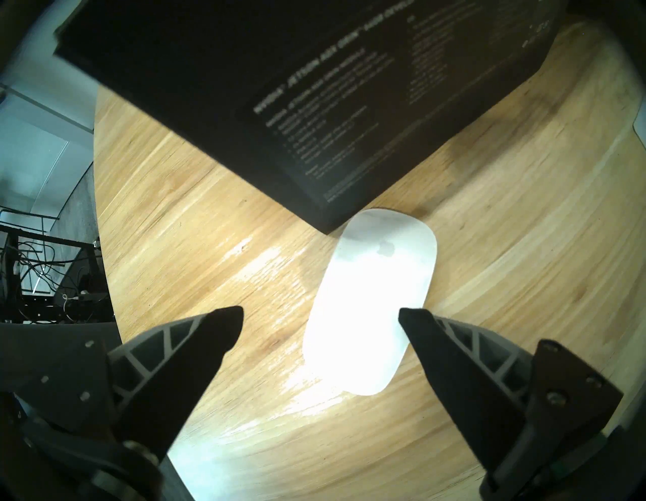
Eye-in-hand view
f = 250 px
pixel 517,45 distance from lens:
0.091 meters
farther target (pixel 214,314, pixel 158,132):
Pixel 158,132
farther target (pixel 266,157, pixel 390,264):
Pixel 390,264
pixel 430,33 observed depth:
0.061 meters
pixel 297,214 z-depth:
0.111 meters
measured distance pixel 390,264 to pixel 158,132:
0.267 meters
